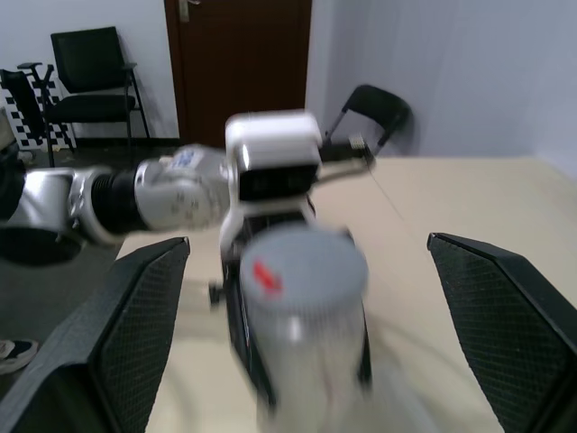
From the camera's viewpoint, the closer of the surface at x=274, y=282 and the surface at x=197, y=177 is the surface at x=274, y=282.
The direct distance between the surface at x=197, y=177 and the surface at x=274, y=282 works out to 16.9 cm.
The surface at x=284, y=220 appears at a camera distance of 20.1 cm.
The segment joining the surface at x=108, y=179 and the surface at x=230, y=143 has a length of 16.0 cm.
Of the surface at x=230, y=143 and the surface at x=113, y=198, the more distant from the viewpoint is the surface at x=113, y=198.
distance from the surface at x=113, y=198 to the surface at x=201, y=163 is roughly 7.5 cm
